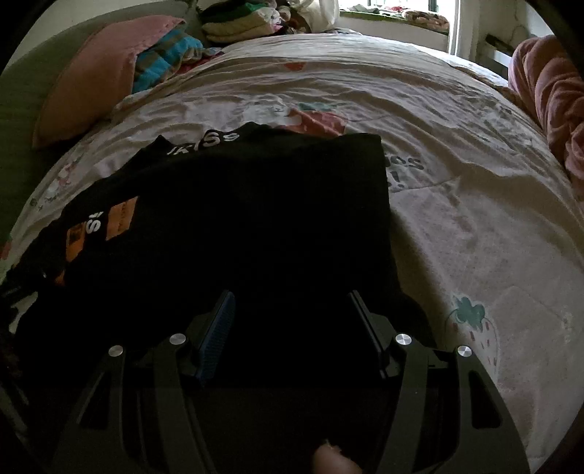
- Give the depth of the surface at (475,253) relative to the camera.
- From the viewpoint of this photo, the surface at (475,253) is 12.5 centimeters away.
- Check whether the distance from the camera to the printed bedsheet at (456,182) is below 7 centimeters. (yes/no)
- no
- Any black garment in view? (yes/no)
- yes
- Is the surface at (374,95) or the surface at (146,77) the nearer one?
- Checking the surface at (374,95) against the surface at (146,77), the one with less depth is the surface at (374,95).
